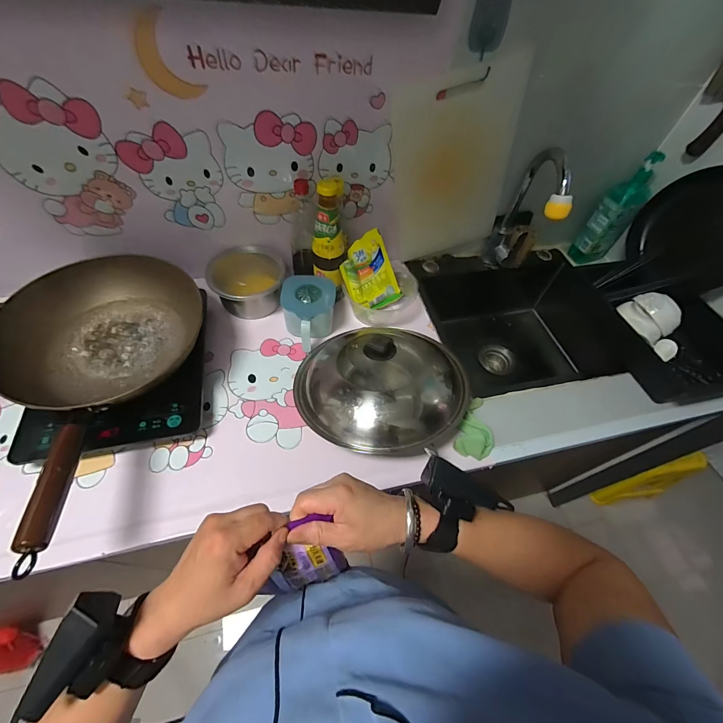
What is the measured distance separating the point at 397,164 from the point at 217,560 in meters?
0.728

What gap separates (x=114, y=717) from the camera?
260 millimetres

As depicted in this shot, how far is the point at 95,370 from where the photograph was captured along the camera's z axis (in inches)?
22.74

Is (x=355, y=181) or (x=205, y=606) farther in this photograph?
(x=355, y=181)

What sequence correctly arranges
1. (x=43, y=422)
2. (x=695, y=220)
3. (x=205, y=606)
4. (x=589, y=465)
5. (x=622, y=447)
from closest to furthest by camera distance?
1. (x=205, y=606)
2. (x=43, y=422)
3. (x=695, y=220)
4. (x=622, y=447)
5. (x=589, y=465)

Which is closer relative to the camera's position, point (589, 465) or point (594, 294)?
point (594, 294)

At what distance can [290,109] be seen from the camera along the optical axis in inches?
22.68

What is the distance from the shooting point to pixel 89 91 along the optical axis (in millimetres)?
501

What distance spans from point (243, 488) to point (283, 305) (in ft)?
1.134

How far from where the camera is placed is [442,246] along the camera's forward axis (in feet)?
2.834

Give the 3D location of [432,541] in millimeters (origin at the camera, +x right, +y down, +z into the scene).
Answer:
(70, 176, 327)

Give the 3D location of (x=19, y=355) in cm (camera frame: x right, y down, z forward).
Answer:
(-52.8, -1.0, 51.6)

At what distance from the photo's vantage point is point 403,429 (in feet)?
1.910

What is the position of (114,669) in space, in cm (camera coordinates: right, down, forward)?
(-17.5, 21.8, 23.6)

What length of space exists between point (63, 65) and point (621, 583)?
909mm

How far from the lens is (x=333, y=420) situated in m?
0.609

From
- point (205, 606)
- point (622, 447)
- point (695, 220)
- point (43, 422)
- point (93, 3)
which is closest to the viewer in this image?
point (205, 606)

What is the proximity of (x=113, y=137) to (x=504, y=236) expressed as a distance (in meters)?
0.828

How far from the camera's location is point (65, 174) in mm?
574

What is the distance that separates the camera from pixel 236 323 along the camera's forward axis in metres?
0.749

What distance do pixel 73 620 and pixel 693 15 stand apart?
126.8 cm

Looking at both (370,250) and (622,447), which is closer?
(370,250)

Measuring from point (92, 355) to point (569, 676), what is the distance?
744mm
